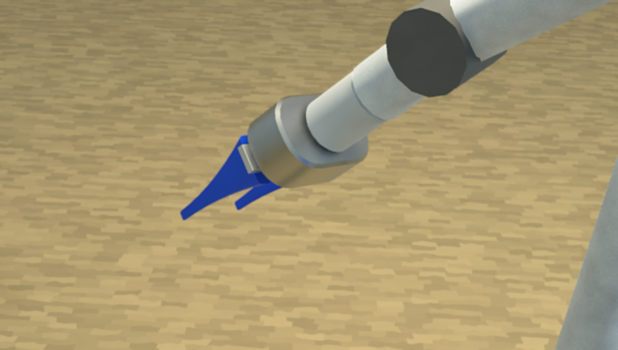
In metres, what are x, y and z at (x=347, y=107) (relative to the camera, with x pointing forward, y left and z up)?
(0.694, -0.027, 0.046)

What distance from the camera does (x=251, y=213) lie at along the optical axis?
1.201m

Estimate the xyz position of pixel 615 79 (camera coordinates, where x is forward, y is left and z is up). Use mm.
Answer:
(1572, -473, 147)

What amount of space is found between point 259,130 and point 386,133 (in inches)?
26.90

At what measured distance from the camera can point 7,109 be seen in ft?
4.600

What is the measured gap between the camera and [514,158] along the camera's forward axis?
1343mm

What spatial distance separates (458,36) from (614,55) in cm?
112.1

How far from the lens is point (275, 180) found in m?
0.724

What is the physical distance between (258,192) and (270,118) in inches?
5.09

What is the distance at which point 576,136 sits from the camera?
140.3 centimetres

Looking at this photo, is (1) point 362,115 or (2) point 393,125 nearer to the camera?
(1) point 362,115

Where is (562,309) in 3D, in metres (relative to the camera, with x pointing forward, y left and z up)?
(1.067, -0.265, -0.141)

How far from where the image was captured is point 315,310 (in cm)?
104.8

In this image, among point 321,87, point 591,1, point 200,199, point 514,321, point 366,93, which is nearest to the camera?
point 591,1

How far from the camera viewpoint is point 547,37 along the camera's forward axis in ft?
5.601

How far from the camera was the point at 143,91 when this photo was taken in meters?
1.467

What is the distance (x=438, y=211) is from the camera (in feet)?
4.007

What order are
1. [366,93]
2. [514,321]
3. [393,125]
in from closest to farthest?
[366,93] < [514,321] < [393,125]

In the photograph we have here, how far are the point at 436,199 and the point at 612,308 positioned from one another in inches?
25.22

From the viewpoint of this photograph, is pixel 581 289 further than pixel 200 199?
No

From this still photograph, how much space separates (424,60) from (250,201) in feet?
0.826

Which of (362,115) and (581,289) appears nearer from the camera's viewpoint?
(581,289)

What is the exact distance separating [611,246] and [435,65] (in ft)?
0.502
